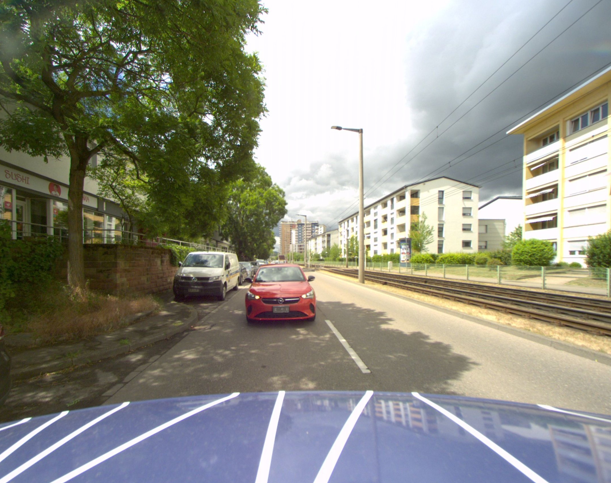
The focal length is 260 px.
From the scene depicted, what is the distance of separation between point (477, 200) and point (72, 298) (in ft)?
175

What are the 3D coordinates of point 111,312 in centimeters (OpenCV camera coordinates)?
(-440, 159, 535)

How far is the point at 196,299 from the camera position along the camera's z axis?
33.9 feet

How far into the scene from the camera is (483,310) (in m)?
8.96

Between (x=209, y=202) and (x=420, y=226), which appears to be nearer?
(x=209, y=202)

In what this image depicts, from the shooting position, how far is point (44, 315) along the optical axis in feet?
15.0

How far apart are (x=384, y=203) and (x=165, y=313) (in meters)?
53.2

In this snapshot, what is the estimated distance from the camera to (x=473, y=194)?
46.5m

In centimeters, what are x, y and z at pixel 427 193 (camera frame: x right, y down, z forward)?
(1949, -769, 4538)

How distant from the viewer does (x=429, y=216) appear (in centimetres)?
4516

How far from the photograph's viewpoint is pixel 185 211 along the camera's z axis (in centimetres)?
497

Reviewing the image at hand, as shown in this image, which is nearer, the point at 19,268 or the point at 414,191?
the point at 19,268

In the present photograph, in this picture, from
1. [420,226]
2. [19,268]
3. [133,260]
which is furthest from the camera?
[420,226]

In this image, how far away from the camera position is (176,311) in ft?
24.5

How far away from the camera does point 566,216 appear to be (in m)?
25.2

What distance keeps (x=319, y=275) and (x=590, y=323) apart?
18845mm

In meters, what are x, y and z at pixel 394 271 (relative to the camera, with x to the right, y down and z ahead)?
(9.66, 3.46, 29.75)

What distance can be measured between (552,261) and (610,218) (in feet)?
18.6

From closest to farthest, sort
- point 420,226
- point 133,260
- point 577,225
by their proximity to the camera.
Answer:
point 133,260 → point 577,225 → point 420,226

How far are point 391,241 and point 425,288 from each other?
36261mm

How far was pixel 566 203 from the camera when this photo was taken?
25.3 m

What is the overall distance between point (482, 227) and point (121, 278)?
5390 centimetres

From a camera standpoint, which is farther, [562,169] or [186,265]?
[562,169]
